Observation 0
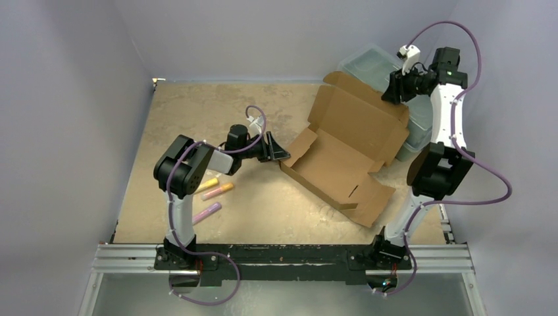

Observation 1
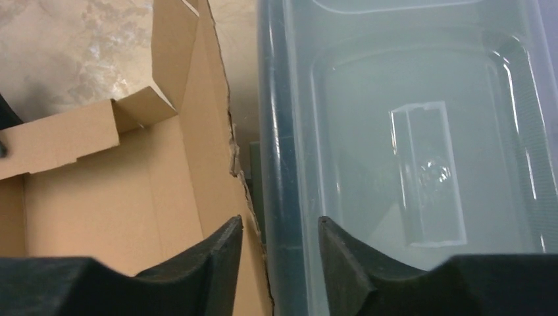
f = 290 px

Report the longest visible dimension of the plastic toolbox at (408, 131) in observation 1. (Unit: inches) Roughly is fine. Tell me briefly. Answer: 3 in, roughly.
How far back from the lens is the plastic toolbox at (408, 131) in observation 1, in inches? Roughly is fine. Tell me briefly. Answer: Estimated at 7 in.
